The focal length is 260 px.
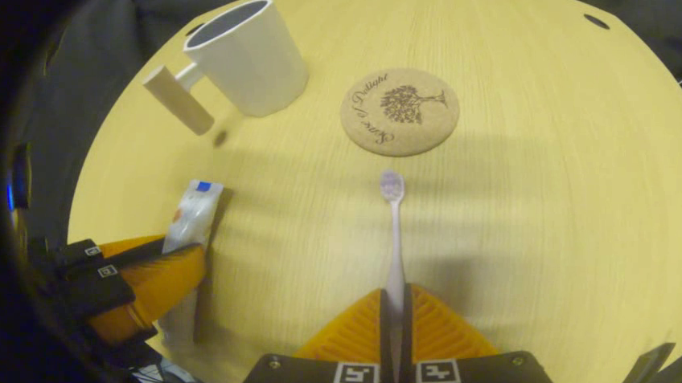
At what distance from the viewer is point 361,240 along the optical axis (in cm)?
16.6

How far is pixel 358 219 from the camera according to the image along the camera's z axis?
0.564 ft

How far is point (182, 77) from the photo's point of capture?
0.515ft

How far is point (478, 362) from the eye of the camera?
0.201ft

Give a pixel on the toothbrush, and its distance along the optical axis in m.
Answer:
[396,265], 0.148 m

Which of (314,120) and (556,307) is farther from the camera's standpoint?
(314,120)

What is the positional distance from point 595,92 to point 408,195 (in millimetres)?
227

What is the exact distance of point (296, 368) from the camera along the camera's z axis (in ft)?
0.226

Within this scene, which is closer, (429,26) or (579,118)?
(579,118)

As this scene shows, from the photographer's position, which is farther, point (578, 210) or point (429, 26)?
point (429, 26)

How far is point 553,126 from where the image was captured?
0.504 ft

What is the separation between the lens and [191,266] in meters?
0.158

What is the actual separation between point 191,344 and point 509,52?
434mm

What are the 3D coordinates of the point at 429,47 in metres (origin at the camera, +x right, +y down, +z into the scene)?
(0.080, -0.167, 0.220)

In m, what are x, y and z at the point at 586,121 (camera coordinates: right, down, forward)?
(0.201, -0.075, 0.144)

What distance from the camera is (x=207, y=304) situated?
180 millimetres

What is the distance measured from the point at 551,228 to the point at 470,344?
0.111 m

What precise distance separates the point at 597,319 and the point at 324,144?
25.3 cm
